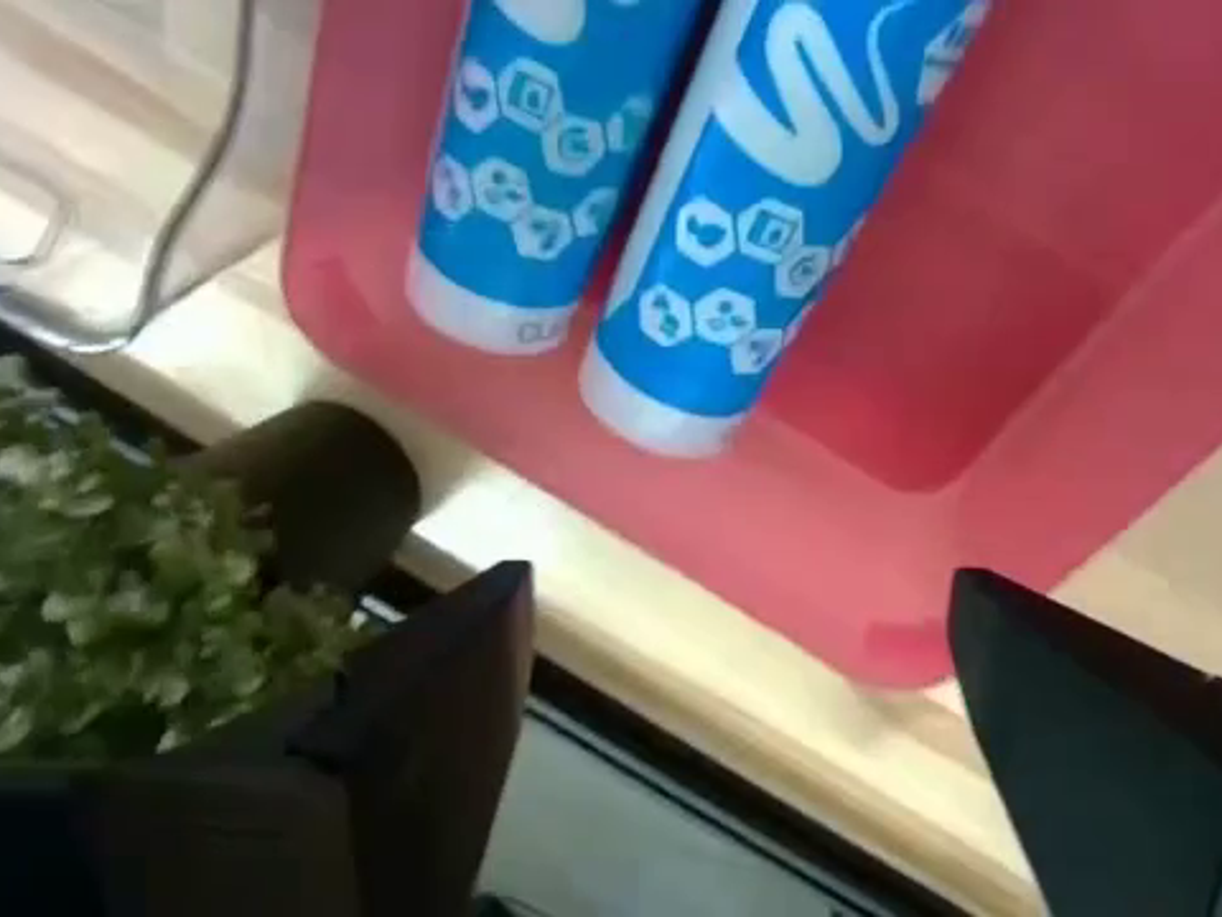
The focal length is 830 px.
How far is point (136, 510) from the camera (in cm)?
17.4
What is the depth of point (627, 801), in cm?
37.0
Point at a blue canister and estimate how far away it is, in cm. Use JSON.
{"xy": [823, 72], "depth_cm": 13.8}
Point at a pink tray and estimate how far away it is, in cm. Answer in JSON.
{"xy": [1197, 174], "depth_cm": 18.4}
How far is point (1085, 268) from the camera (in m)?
0.202
